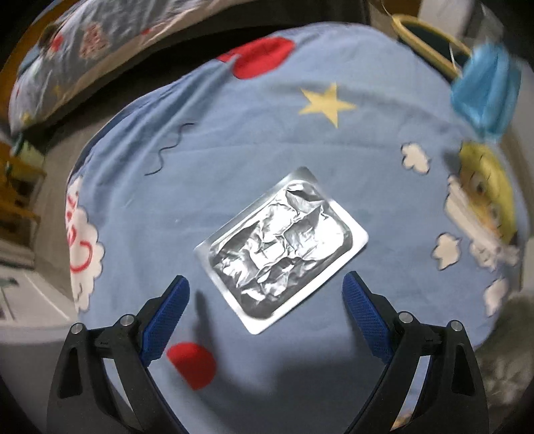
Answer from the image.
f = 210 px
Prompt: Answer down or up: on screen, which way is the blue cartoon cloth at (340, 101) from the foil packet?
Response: Up.

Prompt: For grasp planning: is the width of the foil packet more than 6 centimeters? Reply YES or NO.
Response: YES.

